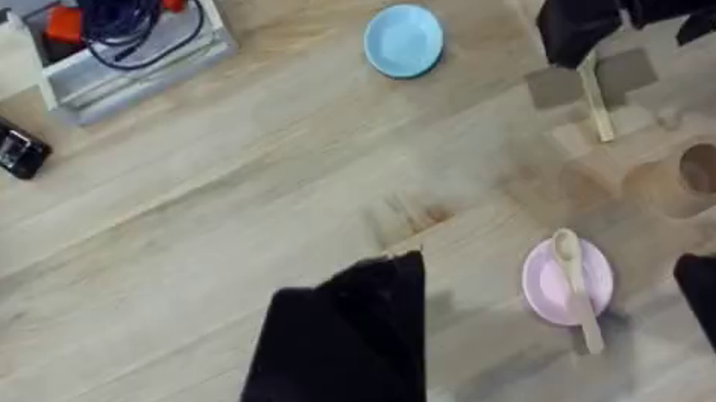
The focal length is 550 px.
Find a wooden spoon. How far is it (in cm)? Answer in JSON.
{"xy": [568, 249], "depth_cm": 48.9}
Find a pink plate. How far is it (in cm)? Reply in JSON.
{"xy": [543, 279], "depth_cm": 49.5}
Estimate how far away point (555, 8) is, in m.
0.381
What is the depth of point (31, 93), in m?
0.576
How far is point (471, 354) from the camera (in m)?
0.491
